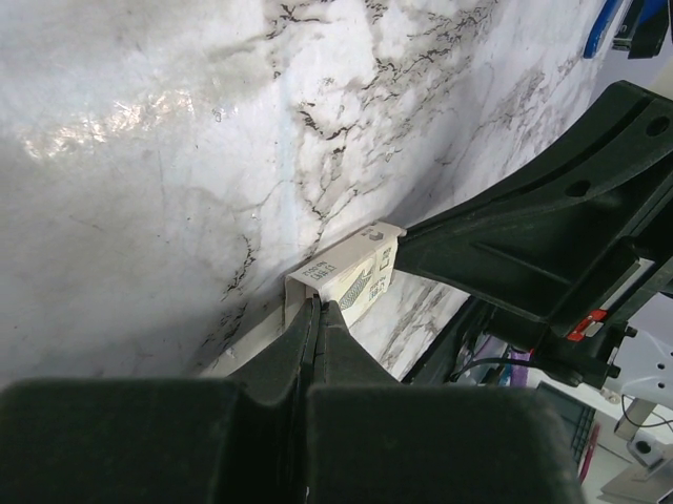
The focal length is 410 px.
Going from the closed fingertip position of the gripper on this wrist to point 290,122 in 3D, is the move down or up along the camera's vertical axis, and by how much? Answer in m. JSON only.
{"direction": "up", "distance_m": 0.058}

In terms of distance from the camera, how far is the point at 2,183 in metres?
0.070

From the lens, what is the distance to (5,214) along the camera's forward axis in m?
0.072

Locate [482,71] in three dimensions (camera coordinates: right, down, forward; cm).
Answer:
(7.7, -10.0, 22.0)

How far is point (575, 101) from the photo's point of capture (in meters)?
0.484

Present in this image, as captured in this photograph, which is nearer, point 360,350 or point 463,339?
point 360,350

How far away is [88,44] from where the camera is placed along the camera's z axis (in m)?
0.072

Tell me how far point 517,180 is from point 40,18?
17.3 centimetres

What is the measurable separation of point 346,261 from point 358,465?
0.128 meters

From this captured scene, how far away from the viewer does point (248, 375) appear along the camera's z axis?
80 mm

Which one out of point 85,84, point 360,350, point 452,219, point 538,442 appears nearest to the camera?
point 538,442

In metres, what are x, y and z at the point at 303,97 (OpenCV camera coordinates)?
(-0.011, -0.047, 0.120)

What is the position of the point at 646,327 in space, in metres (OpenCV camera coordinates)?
(0.327, 0.075, 0.434)

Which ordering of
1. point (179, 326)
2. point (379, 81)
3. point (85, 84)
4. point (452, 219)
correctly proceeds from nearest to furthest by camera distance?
point (85, 84) → point (179, 326) → point (379, 81) → point (452, 219)

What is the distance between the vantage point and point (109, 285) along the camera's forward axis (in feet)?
0.308

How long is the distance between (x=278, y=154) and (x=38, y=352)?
0.251 ft

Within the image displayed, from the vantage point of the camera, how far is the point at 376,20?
0.133 m

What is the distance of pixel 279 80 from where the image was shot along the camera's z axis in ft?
0.361

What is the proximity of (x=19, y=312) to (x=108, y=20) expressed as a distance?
0.058 meters

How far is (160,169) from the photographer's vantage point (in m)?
0.093

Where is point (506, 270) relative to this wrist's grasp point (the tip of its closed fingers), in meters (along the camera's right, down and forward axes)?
(0.083, -0.013, 0.040)

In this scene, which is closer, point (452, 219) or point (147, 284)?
point (147, 284)

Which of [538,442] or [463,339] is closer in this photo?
[538,442]

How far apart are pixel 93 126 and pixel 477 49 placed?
190 millimetres

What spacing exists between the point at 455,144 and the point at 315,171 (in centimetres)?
12.3

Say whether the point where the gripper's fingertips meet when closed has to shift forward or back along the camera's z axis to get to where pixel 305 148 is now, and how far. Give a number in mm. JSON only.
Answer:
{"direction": "back", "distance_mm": 19}

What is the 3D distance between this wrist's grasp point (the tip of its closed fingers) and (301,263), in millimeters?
19
